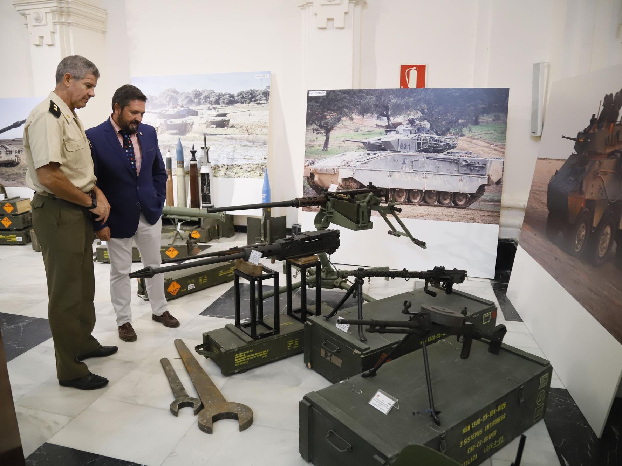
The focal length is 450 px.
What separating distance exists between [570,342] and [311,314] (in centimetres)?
179

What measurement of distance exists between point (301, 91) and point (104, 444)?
5074 millimetres

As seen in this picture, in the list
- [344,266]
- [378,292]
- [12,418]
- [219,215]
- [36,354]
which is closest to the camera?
[12,418]

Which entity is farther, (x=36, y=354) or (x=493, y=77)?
(x=493, y=77)

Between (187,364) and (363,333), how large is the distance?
4.09 ft

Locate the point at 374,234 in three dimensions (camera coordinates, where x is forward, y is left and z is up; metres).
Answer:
(5.35, -0.75, -0.02)

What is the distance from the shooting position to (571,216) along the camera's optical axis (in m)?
3.39

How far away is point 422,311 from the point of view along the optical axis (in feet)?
7.48

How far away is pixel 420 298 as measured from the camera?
3286 mm

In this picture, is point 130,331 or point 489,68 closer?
point 130,331

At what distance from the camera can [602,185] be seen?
3020 mm

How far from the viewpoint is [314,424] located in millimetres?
2115

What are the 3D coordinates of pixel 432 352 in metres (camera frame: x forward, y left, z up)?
(2.58, -0.69, -0.67)

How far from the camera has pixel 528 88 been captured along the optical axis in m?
5.23

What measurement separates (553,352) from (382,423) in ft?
6.19

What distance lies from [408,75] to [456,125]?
3.59 ft

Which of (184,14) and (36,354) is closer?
(36,354)

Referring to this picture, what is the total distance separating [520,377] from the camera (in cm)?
232

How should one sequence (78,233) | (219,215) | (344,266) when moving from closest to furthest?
(78,233) → (344,266) → (219,215)

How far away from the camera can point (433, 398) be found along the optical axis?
2113mm

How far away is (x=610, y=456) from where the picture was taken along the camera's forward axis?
2.31m

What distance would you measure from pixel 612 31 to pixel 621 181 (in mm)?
1988

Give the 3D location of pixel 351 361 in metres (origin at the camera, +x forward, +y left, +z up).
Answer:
(2.67, -0.24, -0.75)
